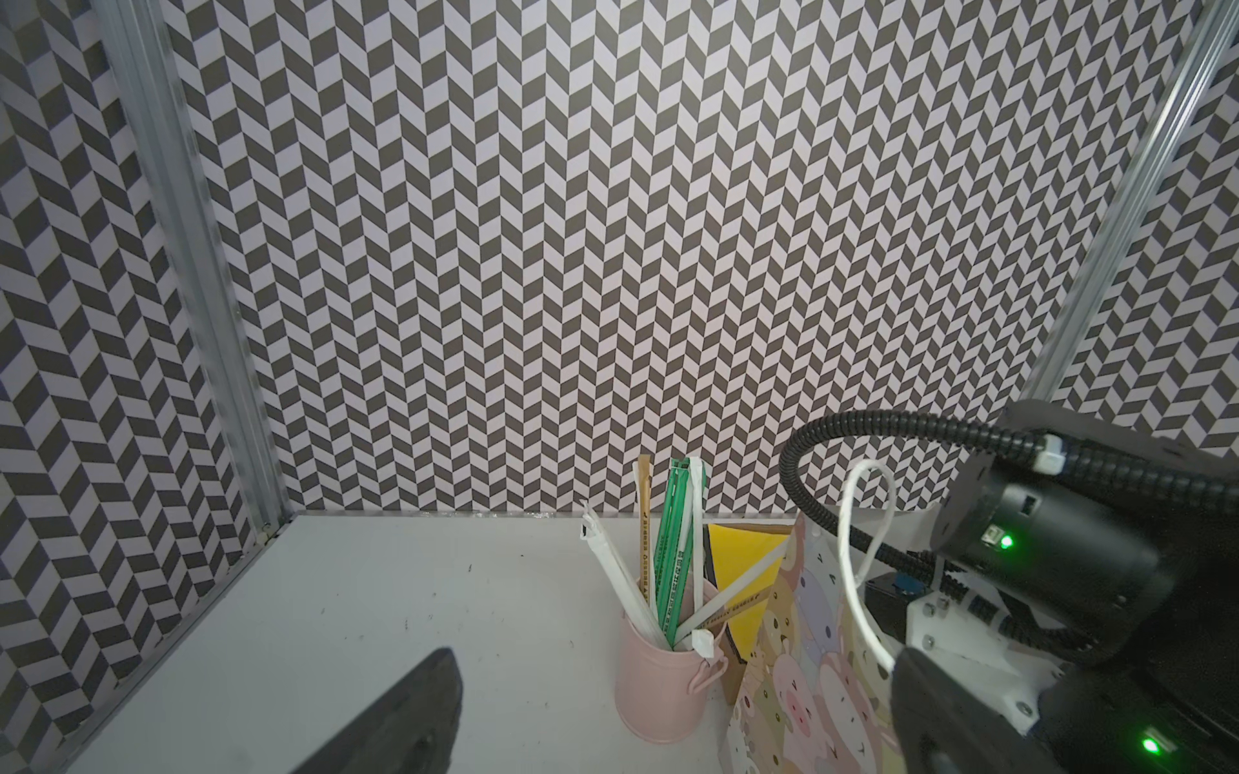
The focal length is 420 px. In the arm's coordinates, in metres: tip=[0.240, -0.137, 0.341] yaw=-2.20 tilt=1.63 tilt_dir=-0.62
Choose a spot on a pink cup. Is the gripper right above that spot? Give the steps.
Pink cup: at (664, 681)
Spot straight below the gripper: below the picture
Gap right in the picture ≈ 0.038 m
Gap up in the picture ≈ 0.194 m
Picture right, in the arm's axes = (cos(yaw), sin(yaw)) = (cos(-2.20), sin(-2.20)) = (-0.589, -0.808)
Picture up, in the arm's axes = (-sin(yaw), cos(yaw)) = (0.808, -0.589)
Move = gap right × picture right + gap up × picture up = 0.038 × (-0.589, -0.808) + 0.194 × (0.808, -0.589) = (0.134, -0.145) m
New position = tip + move = (0.240, -0.137) + (0.134, -0.145) = (0.374, -0.282) m
Distance to move = √(0.134² + (-0.145)²) = 0.197 m
Lined up (within 0.02 m)? 0.197 ≥ 0.02, so no
